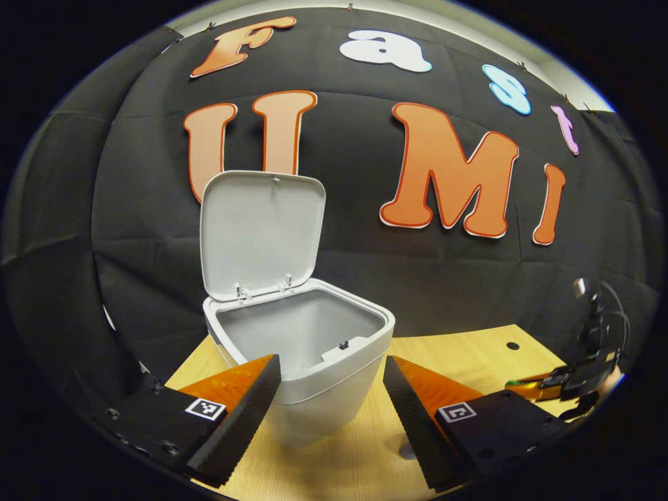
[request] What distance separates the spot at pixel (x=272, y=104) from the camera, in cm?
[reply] It's about 37.7 centimeters away.
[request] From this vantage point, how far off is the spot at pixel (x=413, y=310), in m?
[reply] About 0.618 meters from the camera.
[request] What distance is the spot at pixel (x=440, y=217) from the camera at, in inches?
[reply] Estimated at 20.0 inches.
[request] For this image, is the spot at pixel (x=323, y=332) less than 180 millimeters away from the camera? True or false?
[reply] False
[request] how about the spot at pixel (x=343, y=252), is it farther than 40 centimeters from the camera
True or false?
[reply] True
